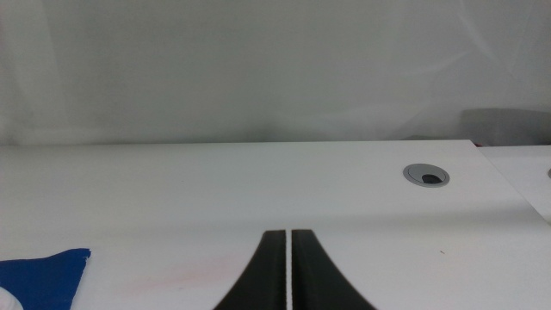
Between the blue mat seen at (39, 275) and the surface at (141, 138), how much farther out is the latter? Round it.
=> 24 centimetres
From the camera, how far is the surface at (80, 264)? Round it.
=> 37 centimetres
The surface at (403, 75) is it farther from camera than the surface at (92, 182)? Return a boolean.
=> True
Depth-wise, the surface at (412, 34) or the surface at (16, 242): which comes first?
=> The surface at (16, 242)
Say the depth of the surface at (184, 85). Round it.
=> 56 centimetres
